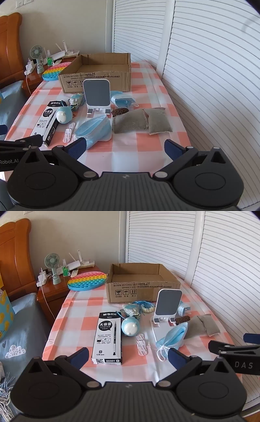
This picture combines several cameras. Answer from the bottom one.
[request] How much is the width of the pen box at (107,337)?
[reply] Roughly 2.6 in.
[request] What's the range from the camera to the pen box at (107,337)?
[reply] Estimated at 11.1 in.
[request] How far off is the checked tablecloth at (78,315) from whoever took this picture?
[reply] Depth: 14.6 in.
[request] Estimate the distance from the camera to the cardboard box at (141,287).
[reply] It's 14.9 in away.
